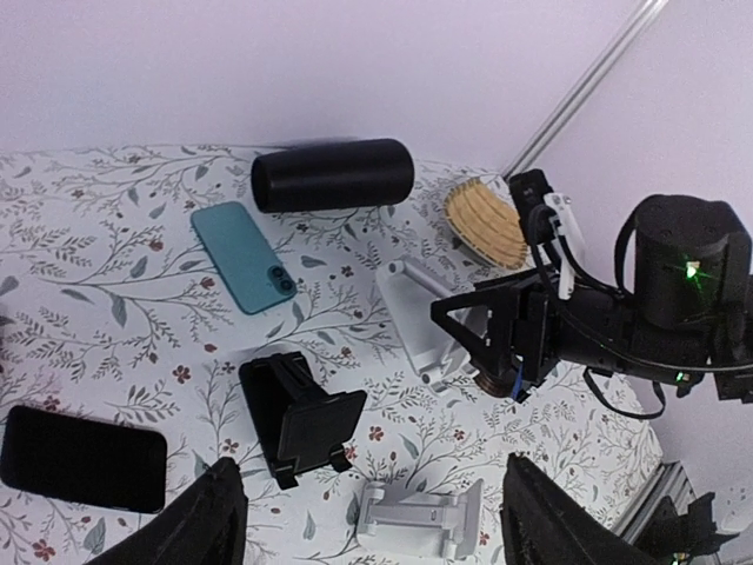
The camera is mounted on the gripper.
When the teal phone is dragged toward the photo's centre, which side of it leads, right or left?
Right
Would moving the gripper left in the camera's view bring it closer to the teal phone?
Yes
